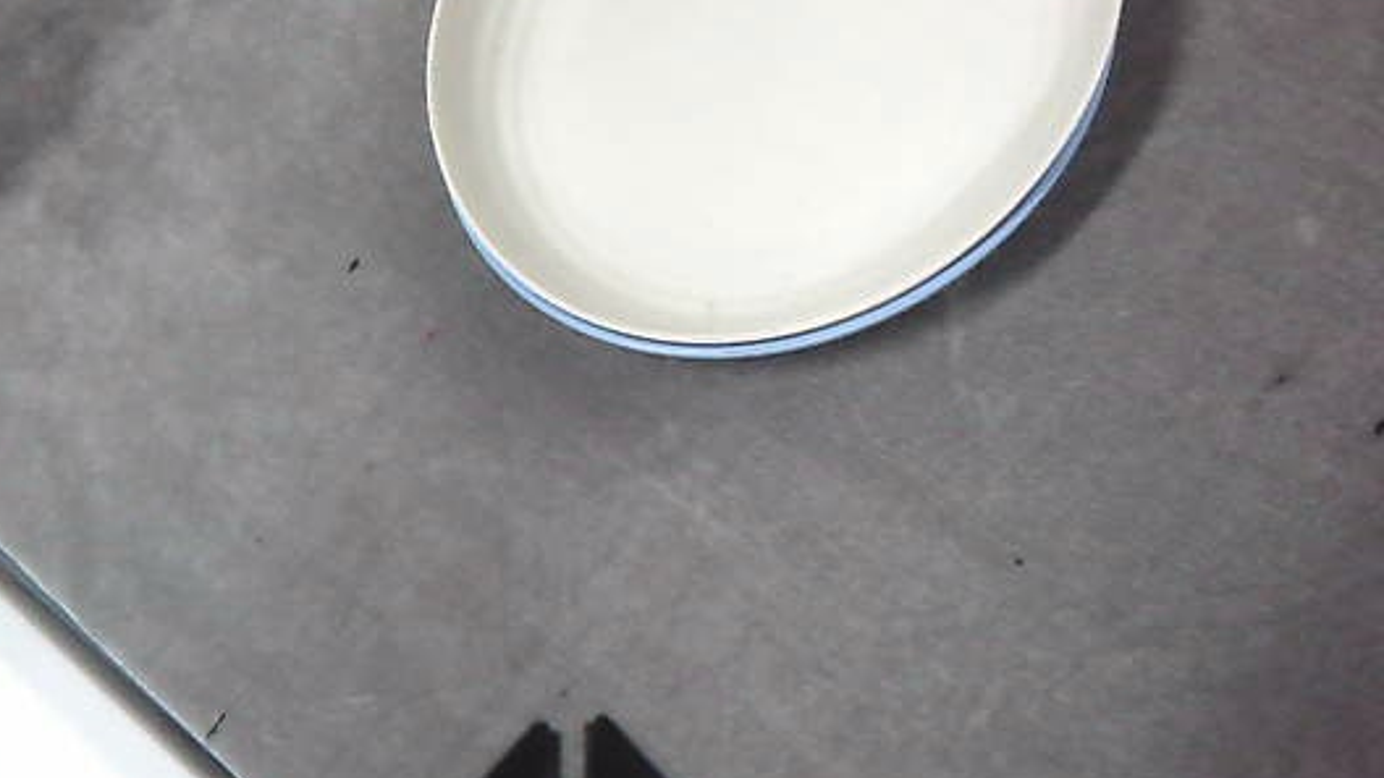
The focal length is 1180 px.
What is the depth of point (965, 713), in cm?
29.9
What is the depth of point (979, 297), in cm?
33.0
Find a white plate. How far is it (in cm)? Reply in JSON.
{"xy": [750, 92], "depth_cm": 36.6}
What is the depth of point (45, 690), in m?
0.391
